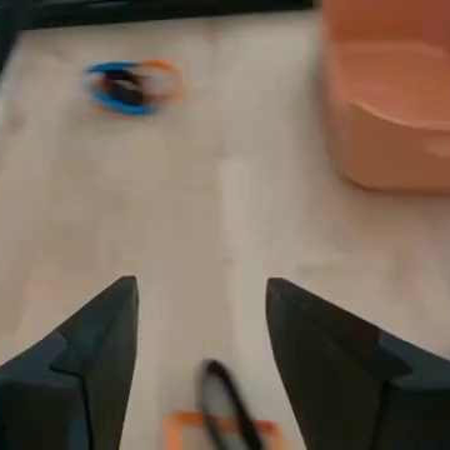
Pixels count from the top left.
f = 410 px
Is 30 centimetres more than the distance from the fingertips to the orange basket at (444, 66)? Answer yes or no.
no
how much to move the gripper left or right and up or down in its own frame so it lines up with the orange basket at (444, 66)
right 24.6 centimetres, up 6.4 centimetres
